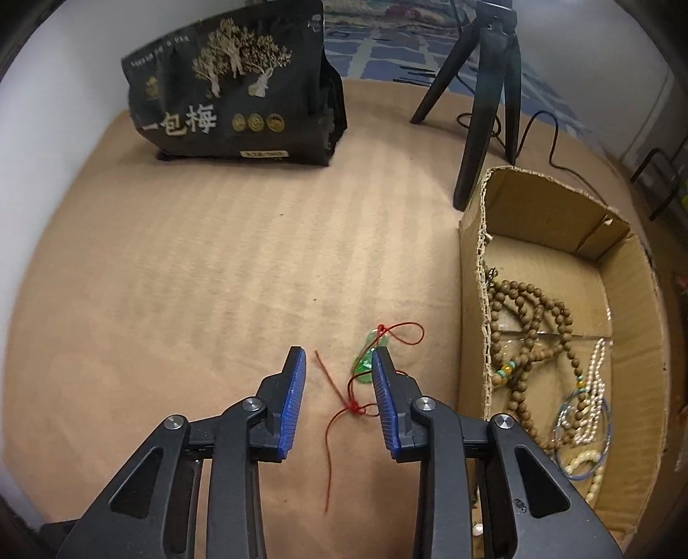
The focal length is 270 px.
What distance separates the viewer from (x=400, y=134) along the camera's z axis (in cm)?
23.3

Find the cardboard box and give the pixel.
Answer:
(472, 241)

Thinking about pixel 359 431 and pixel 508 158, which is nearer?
pixel 359 431

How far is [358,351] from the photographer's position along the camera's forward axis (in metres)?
0.148

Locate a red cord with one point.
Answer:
[344,400]

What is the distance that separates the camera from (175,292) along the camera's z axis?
168mm

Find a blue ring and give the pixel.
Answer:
(580, 426)

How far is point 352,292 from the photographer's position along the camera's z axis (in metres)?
0.163

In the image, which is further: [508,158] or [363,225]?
[508,158]

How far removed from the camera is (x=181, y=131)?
19.7 cm

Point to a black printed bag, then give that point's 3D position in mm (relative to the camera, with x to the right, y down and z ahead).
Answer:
(232,95), at (-88, -157, 164)

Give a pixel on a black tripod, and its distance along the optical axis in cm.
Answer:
(485,108), 13.9 cm

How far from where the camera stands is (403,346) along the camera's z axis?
14.8cm

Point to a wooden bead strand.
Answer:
[528,301]

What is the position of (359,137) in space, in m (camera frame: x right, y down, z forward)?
(0.020, -0.145, 0.230)

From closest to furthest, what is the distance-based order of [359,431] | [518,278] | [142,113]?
[359,431]
[518,278]
[142,113]

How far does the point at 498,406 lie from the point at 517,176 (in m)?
0.140

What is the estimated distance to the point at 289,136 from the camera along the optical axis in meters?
0.185

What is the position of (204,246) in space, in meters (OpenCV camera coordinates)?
(-0.102, -0.030, 0.183)

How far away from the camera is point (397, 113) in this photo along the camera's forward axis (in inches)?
9.92

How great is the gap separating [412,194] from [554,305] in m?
0.137

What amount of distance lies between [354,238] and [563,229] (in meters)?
0.168

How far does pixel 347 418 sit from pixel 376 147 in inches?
8.83
